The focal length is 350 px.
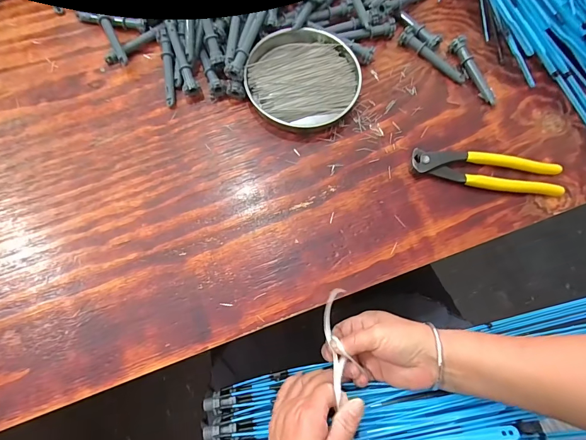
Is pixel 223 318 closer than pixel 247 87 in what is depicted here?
Yes

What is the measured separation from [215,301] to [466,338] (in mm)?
239

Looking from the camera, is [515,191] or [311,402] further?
[515,191]

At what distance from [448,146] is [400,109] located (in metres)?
0.07

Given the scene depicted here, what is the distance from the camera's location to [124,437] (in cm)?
91.2

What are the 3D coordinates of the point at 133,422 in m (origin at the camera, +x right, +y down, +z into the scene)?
(-0.421, 0.534, 0.928)

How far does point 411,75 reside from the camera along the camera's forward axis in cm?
43.6

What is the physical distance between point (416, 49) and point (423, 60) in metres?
0.02

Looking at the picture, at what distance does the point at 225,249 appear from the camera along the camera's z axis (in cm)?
36.1

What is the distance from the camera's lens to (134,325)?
333 mm

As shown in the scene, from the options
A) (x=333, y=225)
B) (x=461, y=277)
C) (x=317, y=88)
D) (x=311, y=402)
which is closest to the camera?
(x=311, y=402)

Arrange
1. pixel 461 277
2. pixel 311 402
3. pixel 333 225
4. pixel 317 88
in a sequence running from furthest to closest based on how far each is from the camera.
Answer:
pixel 461 277
pixel 317 88
pixel 333 225
pixel 311 402

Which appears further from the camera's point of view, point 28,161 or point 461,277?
point 461,277

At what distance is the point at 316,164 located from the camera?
1.296 feet

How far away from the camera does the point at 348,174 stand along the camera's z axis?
394 mm

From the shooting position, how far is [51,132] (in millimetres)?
393

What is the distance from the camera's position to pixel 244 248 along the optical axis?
0.36 m

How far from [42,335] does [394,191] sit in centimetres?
37.7

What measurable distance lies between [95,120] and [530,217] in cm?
49.9

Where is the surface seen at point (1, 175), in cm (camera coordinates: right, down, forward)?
(-31.3, -4.8, 37.7)

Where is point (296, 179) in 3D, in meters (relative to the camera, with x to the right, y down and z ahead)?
(0.004, -0.045, 0.390)

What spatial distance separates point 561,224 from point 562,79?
893 millimetres

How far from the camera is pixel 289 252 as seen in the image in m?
0.36
